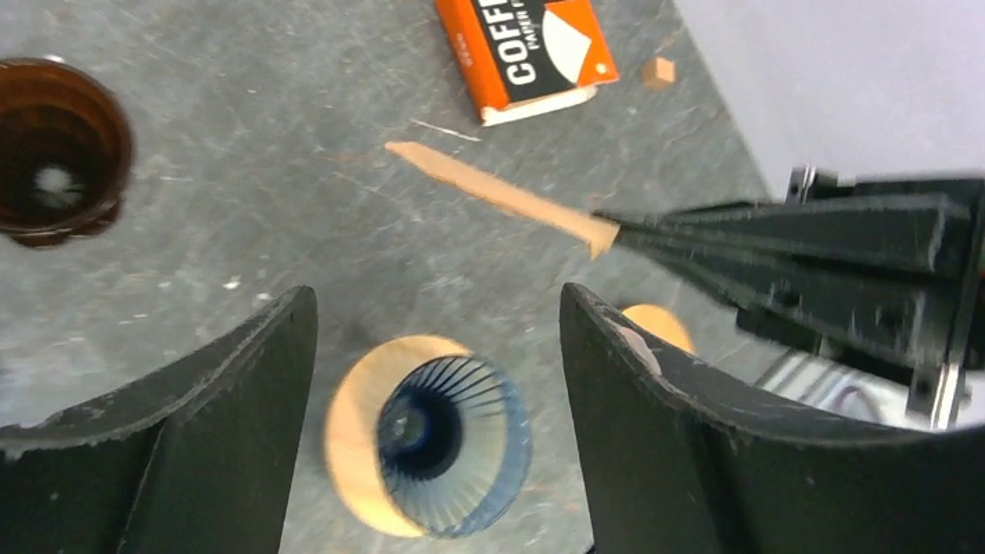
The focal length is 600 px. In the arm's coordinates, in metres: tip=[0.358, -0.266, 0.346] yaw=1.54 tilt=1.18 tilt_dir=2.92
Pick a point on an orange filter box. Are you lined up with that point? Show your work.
Orange filter box: at (517, 14)
Spot straight below the gripper: (250, 355)
Offset right in the picture ~ 0.199 m
Offset up in the picture ~ 0.299 m
Picture right, in the arm's axes = (cos(yaw), sin(yaw)) = (cos(1.54), sin(1.54)) = (0.031, 1.000)
Picture up, in the arm's axes = (-sin(yaw), cos(yaw)) = (-1.000, 0.031)
Move = offset right * picture right + offset up * picture up = 0.199 * (0.031, 1.000) + 0.299 * (-1.000, 0.031) = (-0.293, 0.208) m
New position = tip + move = (0.358, -0.266) + (-0.293, 0.208) = (0.065, -0.058) m
Distance to move = sqrt((-0.293)**2 + 0.208**2) = 0.359 m
Lined up (within 0.02 m)? 0.359 >= 0.02, so no
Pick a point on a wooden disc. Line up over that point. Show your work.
Wooden disc: at (366, 388)
Spot straight below the gripper: (250, 355)
Offset right in the picture ~ 0.056 m
Offset up in the picture ~ -0.023 m
Picture right, in the arm's axes = (cos(yaw), sin(yaw)) = (cos(1.54), sin(1.54)) = (0.031, 1.000)
Picture up, in the arm's axes = (-sin(yaw), cos(yaw)) = (-1.000, 0.031)
Move = offset right * picture right + offset up * picture up = 0.056 * (0.031, 1.000) + (-0.023) * (-1.000, 0.031) = (0.025, 0.055) m
New position = tip + move = (0.358, -0.266) + (0.025, 0.055) = (0.383, -0.211) m
Distance to move = sqrt(0.025**2 + 0.055**2) = 0.060 m
Lined up before the move (within 0.02 m)? 0.060 >= 0.02, so no
